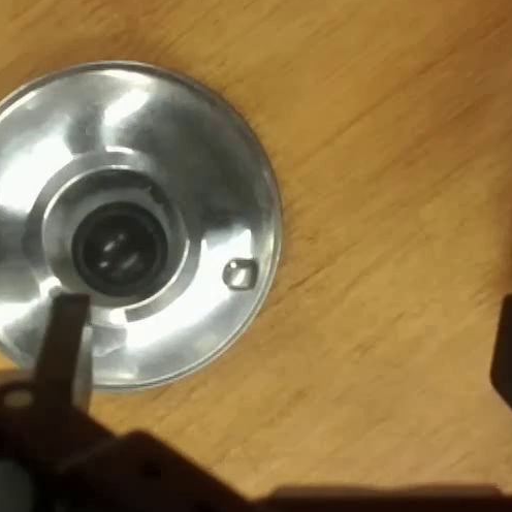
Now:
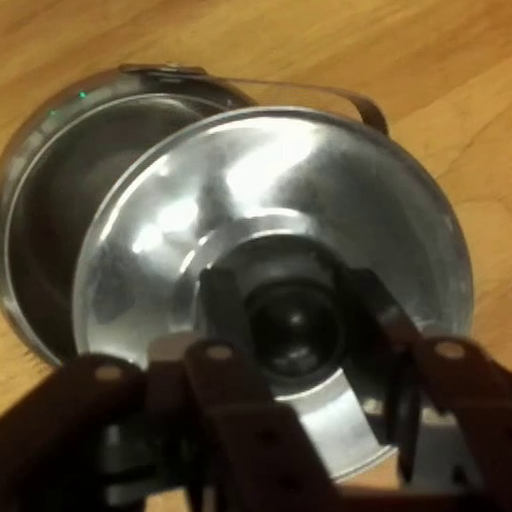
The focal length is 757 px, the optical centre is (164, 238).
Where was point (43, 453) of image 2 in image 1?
on the gripper
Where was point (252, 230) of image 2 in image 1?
out of view
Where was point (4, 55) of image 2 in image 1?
out of view
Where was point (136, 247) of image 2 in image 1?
out of view
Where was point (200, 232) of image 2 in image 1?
out of view
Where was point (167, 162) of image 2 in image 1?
out of view
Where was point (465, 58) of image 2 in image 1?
out of view
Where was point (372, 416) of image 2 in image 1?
moved
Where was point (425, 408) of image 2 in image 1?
on the gripper
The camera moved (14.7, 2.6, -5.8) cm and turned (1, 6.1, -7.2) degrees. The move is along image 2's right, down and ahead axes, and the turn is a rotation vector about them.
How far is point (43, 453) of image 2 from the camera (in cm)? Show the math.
In image 1: it moves with the camera, so can't triangulate
Depth ≈ 9.9 cm
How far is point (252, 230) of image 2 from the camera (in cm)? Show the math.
In image 1: out of view, so can't triangulate
Depth ≈ 17.6 cm
